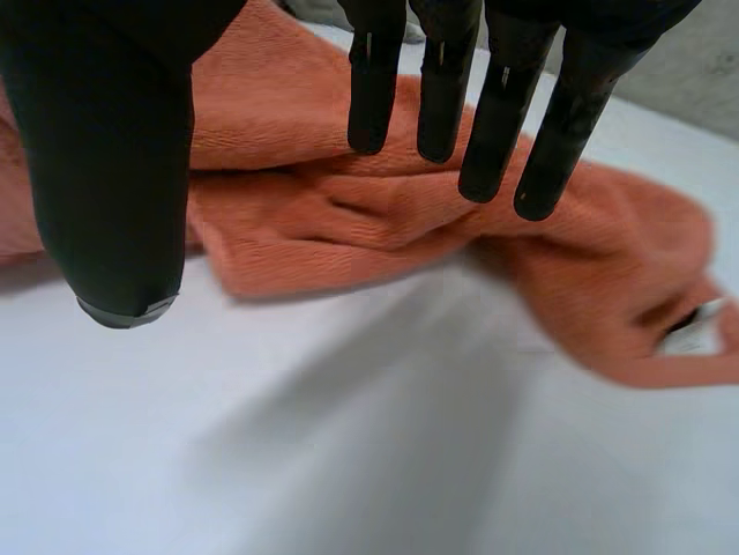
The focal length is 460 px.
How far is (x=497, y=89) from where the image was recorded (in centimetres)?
12.9

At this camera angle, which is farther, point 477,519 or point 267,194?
point 267,194

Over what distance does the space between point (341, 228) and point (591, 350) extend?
0.465 feet

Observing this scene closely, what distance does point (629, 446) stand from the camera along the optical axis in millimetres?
193

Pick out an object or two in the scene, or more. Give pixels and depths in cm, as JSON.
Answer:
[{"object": "small white label", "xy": [693, 330], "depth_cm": 23.3}]

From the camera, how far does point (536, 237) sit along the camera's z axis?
0.24 metres

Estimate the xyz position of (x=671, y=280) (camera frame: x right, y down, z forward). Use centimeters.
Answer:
(14.8, 0.3, 21.8)

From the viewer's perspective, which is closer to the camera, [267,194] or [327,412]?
[327,412]

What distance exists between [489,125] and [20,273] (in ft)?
0.73

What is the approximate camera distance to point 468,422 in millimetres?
191

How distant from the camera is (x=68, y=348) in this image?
0.627 feet

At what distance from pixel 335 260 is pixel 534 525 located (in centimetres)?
14.3

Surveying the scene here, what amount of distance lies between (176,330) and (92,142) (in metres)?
0.15

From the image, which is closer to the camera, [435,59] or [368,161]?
[435,59]

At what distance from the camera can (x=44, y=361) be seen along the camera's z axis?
0.18 meters

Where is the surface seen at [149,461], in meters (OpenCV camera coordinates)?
(-0.078, 0.068, 0.162)

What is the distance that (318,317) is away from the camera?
222 mm

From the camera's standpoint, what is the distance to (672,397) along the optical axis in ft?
0.71
